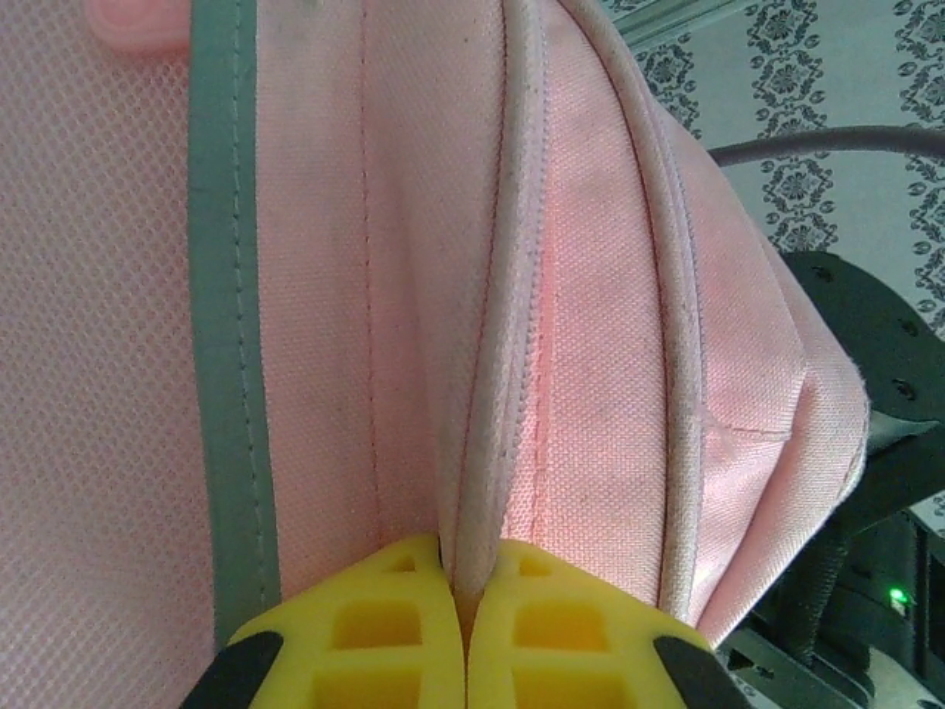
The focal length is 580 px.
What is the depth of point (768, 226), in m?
0.688
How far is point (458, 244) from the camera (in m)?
0.087
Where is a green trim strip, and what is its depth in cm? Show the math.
Location: (225, 279)
Opposite edges: (192, 323), (258, 320)
Size in pixels = √((258 - 192)² + (323 - 320)²) = 66 px
True size ≈ 1.0 cm
Depth = focal length × true size / size in pixels = 580 × 1.0 / 66 = 8.8 cm
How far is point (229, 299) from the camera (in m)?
0.089
